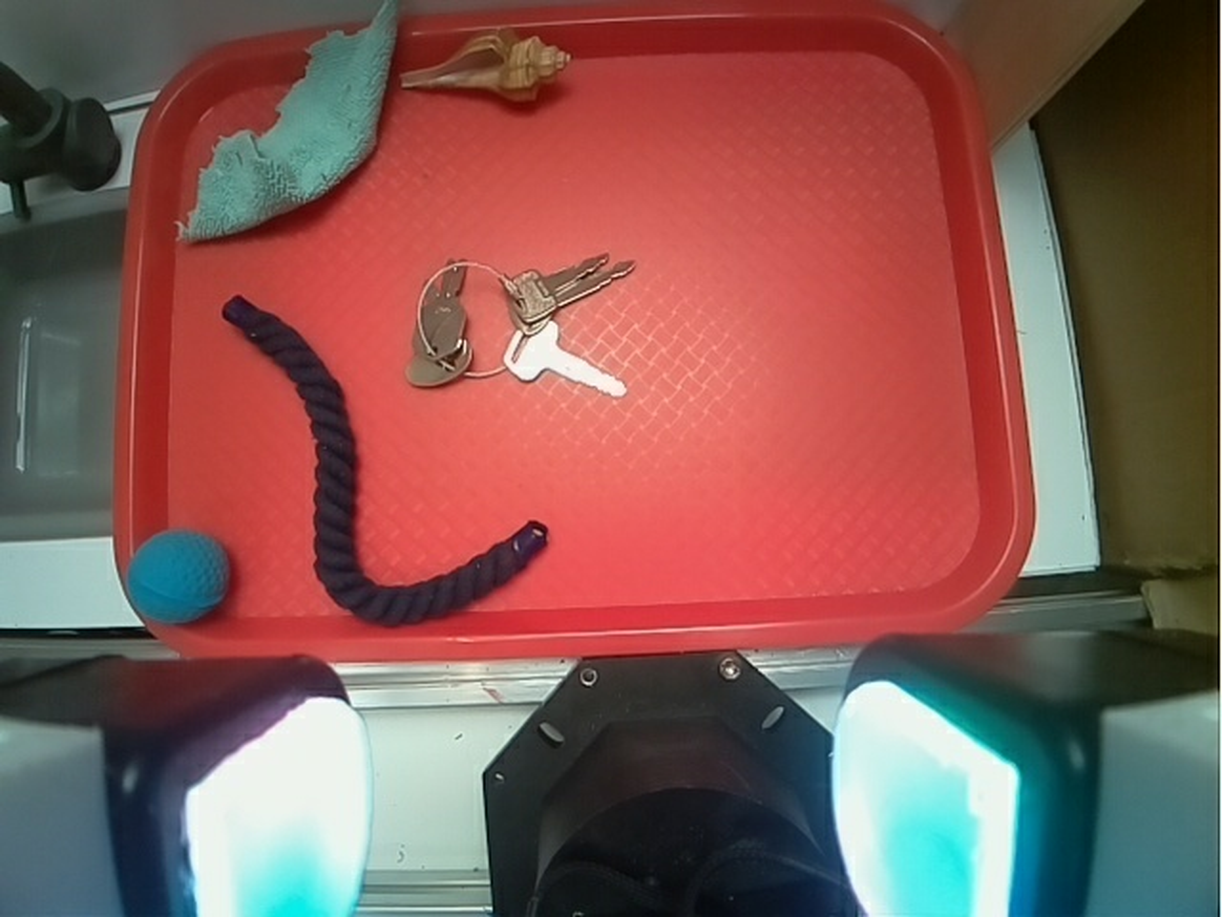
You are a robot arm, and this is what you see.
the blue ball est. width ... 4.0 centimeters.
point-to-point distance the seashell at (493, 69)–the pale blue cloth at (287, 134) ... 9.7 centimeters.
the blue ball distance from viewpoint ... 25.4 centimeters.
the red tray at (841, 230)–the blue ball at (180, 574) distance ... 32.5 centimeters.
